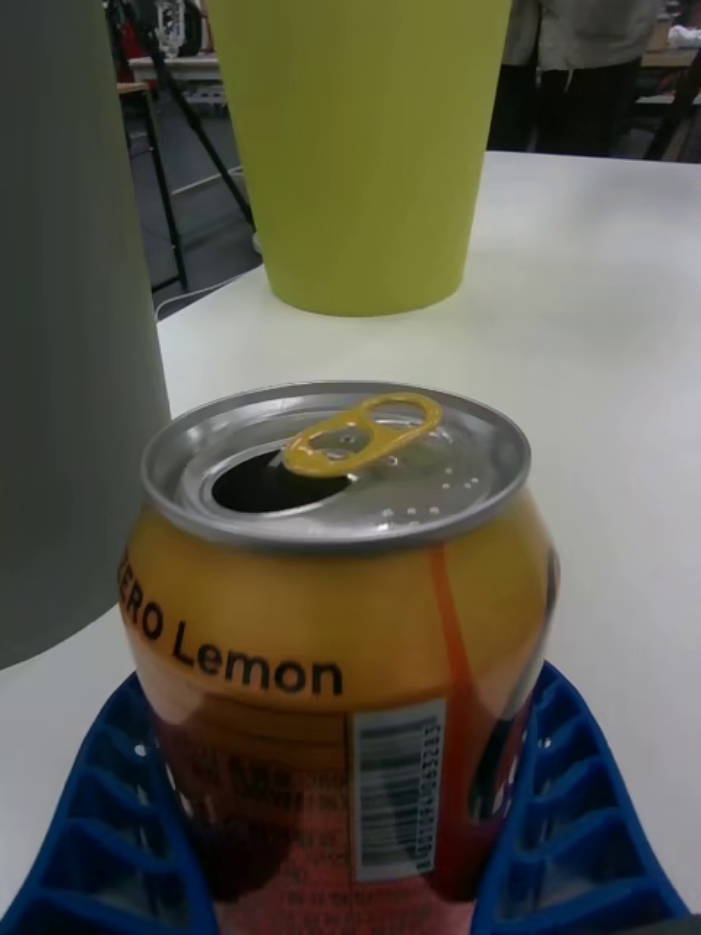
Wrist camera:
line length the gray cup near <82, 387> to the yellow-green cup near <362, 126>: 9.9 inches
